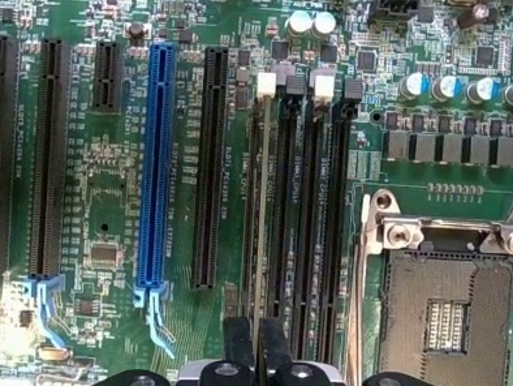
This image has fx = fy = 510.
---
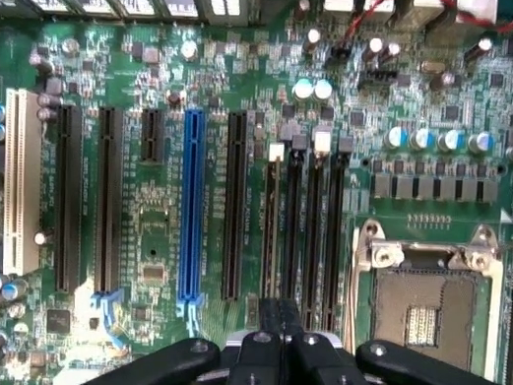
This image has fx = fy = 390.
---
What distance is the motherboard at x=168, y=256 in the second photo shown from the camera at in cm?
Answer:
18.9
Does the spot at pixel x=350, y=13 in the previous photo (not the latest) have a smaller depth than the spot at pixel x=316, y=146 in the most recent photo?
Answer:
No.
